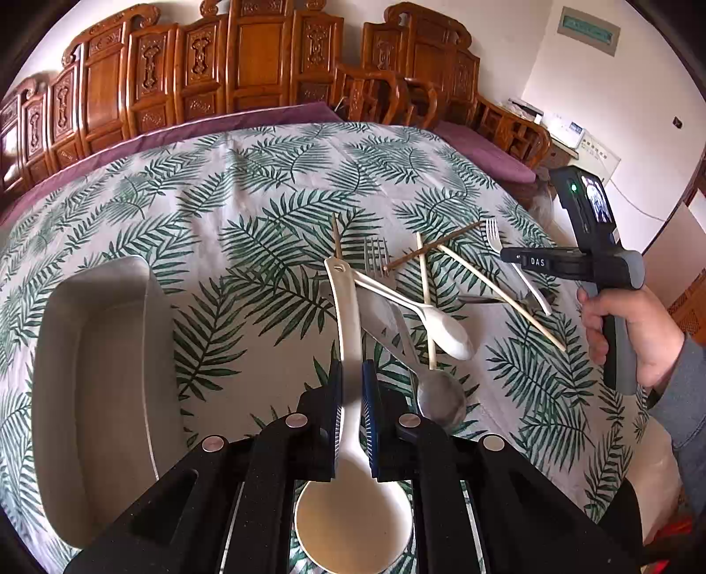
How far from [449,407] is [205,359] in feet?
0.608

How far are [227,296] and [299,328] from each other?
0.070 m

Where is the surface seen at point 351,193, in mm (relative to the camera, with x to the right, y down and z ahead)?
(-2, -139, 333)

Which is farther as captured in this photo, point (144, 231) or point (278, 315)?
point (144, 231)

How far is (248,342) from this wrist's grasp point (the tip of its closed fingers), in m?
0.101

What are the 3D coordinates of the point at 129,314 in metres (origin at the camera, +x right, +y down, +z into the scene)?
(-0.193, 0.012, 0.177)

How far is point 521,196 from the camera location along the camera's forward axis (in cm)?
98.5

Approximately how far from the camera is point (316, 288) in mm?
235

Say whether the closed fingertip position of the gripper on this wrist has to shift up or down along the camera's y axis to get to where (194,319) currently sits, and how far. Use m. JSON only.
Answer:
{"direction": "up", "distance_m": 0.020}

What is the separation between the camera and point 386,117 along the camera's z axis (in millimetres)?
628

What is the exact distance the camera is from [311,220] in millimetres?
289

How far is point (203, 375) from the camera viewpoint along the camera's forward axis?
6.77 inches

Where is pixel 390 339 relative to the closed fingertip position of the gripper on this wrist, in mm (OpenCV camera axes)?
(31, -3, 86)

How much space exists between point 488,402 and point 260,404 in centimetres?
17.8

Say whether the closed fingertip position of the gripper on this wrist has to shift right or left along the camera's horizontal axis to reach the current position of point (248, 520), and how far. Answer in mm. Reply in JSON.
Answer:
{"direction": "left", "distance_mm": 21}

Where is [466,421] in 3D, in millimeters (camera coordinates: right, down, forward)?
(88, 94, 183)

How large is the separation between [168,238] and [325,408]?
267 mm

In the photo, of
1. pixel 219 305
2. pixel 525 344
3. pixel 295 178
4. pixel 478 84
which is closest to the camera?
pixel 219 305

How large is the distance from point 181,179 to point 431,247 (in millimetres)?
358

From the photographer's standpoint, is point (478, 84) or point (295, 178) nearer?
point (295, 178)

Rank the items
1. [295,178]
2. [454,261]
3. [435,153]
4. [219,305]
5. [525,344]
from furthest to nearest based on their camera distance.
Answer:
1. [435,153]
2. [295,178]
3. [454,261]
4. [525,344]
5. [219,305]

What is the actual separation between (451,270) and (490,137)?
1332 millimetres

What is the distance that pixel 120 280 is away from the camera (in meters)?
0.163

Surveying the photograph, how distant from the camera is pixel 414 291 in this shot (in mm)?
252

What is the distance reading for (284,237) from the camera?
265 mm

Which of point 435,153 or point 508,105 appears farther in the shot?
point 508,105

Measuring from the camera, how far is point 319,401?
0.298ft
